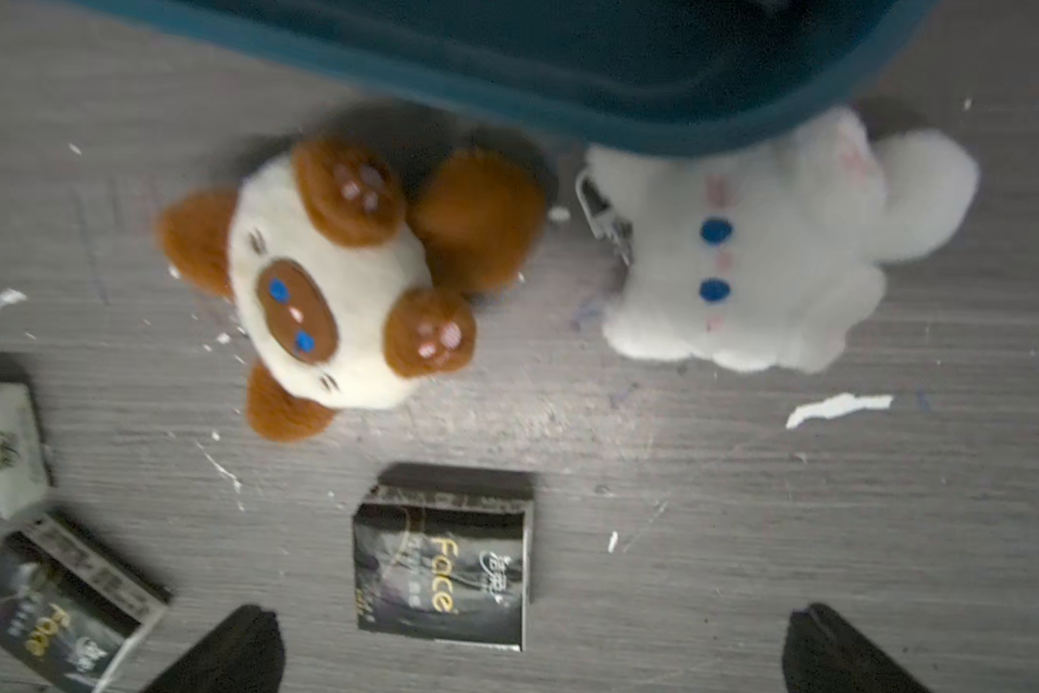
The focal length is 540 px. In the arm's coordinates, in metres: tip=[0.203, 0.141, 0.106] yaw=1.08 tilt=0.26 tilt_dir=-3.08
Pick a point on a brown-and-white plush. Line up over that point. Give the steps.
Brown-and-white plush: at (335, 291)
Spot straight below the gripper: (592, 403)
Gap right in the picture ≈ -0.071 m
Gap up in the picture ≈ 0.042 m
Picture right, in the arm's axes = (cos(yaw), sin(yaw)) = (cos(1.08), sin(1.08)) = (0.471, 0.882)
Picture up, in the arm's axes = (-sin(yaw), cos(yaw)) = (-0.882, 0.471)
Move = gap right * picture right + gap up * picture up = -0.071 * (0.471, 0.882) + 0.042 * (-0.882, 0.471) = (-0.070, -0.043) m
Target = tip + move = (0.203, 0.141) + (-0.070, -0.043) = (0.133, 0.098) m
Length of the move = sqrt((-0.070)^2 + (-0.043)^2) = 0.082 m
Lined up before moving (within 0.02 m)? 0.082 >= 0.02, so no
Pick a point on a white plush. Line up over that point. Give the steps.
White plush: at (775, 248)
Spot straight below the gripper: (592, 403)
Gap right in the picture ≈ 0.046 m
Gap up in the picture ≈ 0.056 m
Picture right, in the arm's axes = (cos(yaw), sin(yaw)) = (cos(1.08), sin(1.08)) = (0.471, 0.882)
Picture up, in the arm's axes = (-sin(yaw), cos(yaw)) = (-0.882, 0.471)
Move = gap right * picture right + gap up * picture up = 0.046 * (0.471, 0.882) + 0.056 * (-0.882, 0.471) = (-0.028, 0.067) m
Target = tip + move = (0.203, 0.141) + (-0.028, 0.067) = (0.175, 0.208) m
Length of the move = sqrt((-0.028)^2 + 0.067^2) = 0.073 m
Lined up before moving (within 0.02 m)? 0.073 >= 0.02, so no
